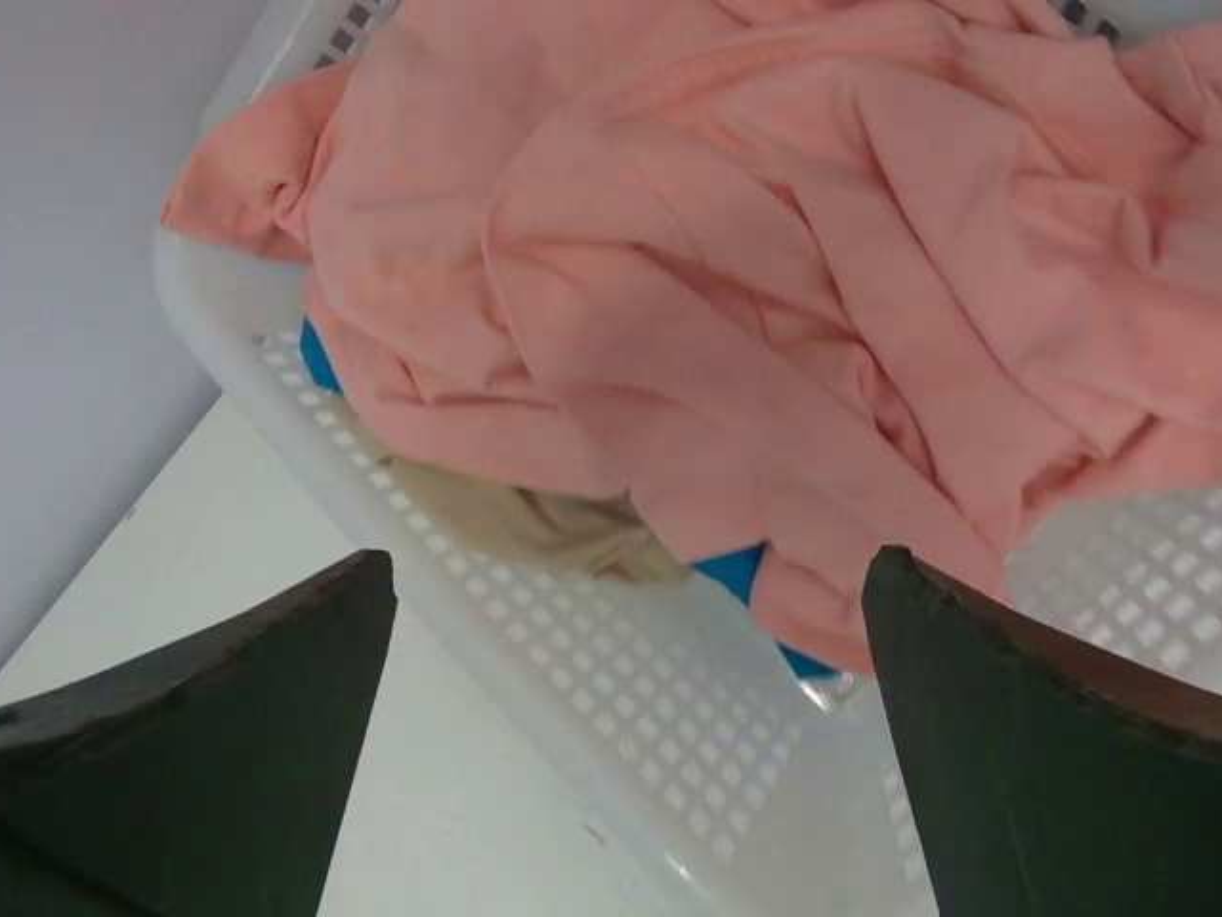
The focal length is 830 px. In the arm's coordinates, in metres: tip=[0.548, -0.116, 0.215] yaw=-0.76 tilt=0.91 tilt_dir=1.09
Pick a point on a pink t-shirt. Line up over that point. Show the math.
Pink t-shirt: pixel (818, 249)
Where the gripper would land: (750, 504)
Error right in the picture ~ 0.022 m
Error up in the picture ~ 0.075 m
Picture right, in the arm's axes = (cos(yaw), sin(yaw)) = (cos(-0.76), sin(-0.76)) = (0.725, -0.689)
Picture up, in the arm's axes = (-sin(yaw), cos(yaw)) = (0.689, 0.725)
Move = error right * picture right + error up * picture up = 0.022 * (0.725, -0.689) + 0.075 * (0.689, 0.725) = (0.068, 0.039) m
Target = tip + move = (0.548, -0.116) + (0.068, 0.039) = (0.616, -0.077) m
Length of the move = sqrt(0.068**2 + 0.039**2) = 0.078 m
Lined up before the move (within 0.02 m)? 0.078 >= 0.02, so no
